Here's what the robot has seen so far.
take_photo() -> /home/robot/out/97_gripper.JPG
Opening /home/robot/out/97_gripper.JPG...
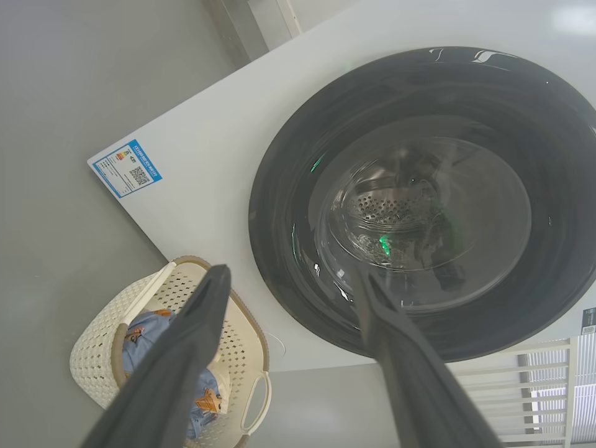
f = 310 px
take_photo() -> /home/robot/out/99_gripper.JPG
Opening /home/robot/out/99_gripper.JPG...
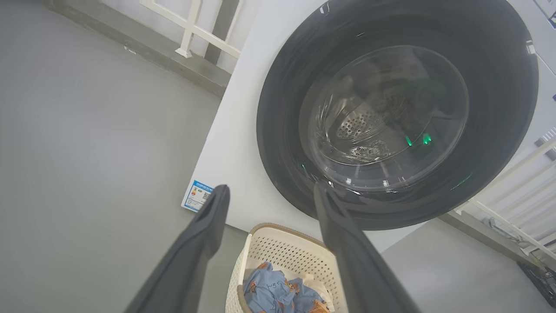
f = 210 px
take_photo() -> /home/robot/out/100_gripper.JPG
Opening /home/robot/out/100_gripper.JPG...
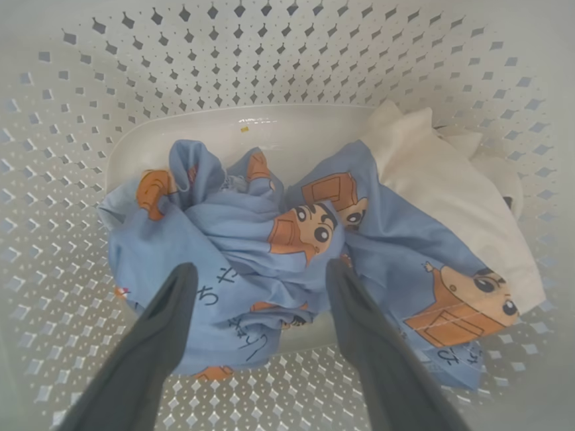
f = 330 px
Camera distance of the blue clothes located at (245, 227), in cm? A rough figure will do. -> 15 cm
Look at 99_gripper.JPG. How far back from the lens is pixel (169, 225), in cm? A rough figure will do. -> 53 cm
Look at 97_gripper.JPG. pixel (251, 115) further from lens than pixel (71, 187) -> No
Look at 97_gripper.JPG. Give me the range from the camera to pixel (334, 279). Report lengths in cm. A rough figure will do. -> 51 cm
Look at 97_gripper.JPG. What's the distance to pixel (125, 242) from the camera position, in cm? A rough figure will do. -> 53 cm
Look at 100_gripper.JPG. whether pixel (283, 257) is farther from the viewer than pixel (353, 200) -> No
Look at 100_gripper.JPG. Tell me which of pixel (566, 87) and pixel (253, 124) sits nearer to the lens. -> Pixel (566, 87)
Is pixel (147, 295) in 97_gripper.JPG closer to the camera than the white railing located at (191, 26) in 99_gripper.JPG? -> Yes
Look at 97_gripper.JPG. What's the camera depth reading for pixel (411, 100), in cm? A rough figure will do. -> 33 cm
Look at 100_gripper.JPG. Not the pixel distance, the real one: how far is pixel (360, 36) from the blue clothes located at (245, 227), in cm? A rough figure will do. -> 11 cm
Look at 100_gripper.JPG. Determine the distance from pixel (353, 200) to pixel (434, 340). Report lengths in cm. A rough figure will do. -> 8 cm
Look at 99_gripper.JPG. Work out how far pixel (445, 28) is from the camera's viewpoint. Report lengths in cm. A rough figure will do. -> 29 cm
